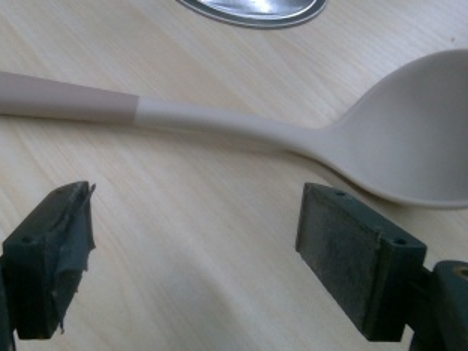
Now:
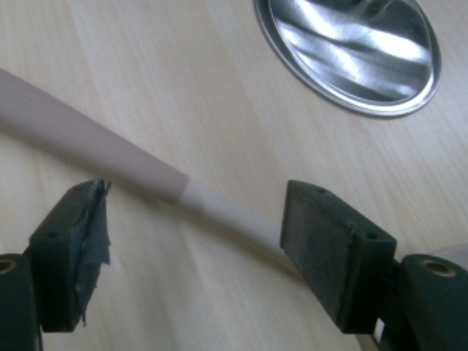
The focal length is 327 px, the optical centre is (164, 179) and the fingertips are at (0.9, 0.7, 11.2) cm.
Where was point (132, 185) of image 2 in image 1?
[95, 115]
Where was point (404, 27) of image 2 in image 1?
out of view
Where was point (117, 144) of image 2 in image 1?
[73, 89]
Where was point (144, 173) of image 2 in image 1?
[102, 104]
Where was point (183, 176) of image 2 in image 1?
[134, 96]
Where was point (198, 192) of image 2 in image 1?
[150, 105]
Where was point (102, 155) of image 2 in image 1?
[64, 100]
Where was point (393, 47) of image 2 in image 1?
out of view
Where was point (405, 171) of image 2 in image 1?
[326, 57]
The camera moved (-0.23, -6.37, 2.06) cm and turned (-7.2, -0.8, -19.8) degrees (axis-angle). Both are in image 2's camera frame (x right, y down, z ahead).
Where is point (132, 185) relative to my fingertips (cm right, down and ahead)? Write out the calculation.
Same point in image 1: (95, 115)
Lens distortion: small
Corrected for the turn = (95, 115) rotated by (7.2, 0.8, 19.8) degrees = (131, 52)
Disparity in y = 52 - 185 = -133 px
Pixels from centre = 52 - 179 = -127 px
Depth = (focal length * move down - pixels from centre * move ahead) / disparity = (327 * (-6.37) - (-127) * 2.06) / (-133) = (-2082.99 - (-261.62)) / (-133) = -1821.37 / (-133) = 13.7 cm
Right of the camera = (x - centre x) * depth / focal length = (132 - 164) * 13.7 / 327 = -1.3 cm
Down from the camera = (y - centre y) * depth / focal length = (185 - 179) * 13.7 / 327 = 0.3 cm
From the fingertips = (right, down, depth) - fingertips = (-1.3, 0.3, 13.7) - (0.9, 0.7, 11.2) = (-2.2, -0.4, 2.5) cm
If I closed now, would that point be between the fingertips? no
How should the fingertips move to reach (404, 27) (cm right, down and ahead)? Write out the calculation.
Same point in image 1: out of view, so can't triangulate
Depth ~ 22.3 cm
Right of the camera ~ 16.5 cm
Down from the camera ~ -10.5 cm
From the fingertips = (right, down, depth) - fingertips = (16.5, -10.5, 22.3) - (0.9, 0.7, 11.2) = (15.6, -11.2, 11.1) cm
If I closed now, would that point be between the fingertips? no
